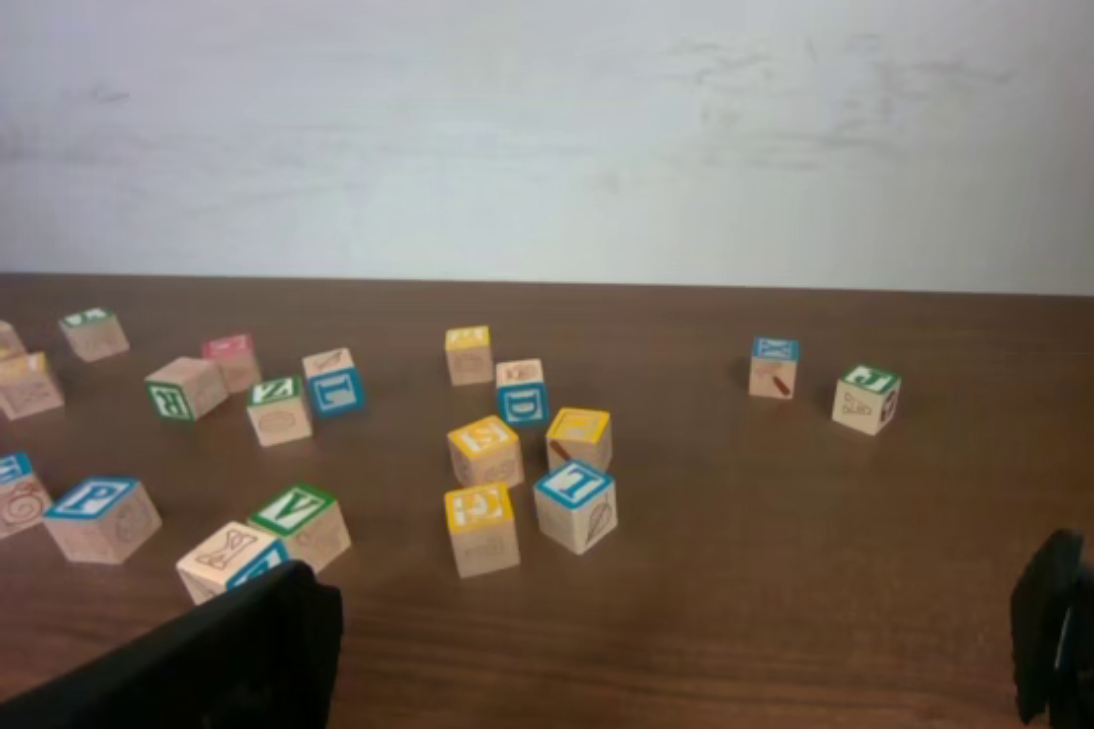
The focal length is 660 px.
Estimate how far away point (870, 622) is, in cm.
29.1
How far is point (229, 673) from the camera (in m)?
0.071
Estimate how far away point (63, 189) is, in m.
0.633
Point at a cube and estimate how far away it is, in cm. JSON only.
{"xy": [102, 519], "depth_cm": 31.6}
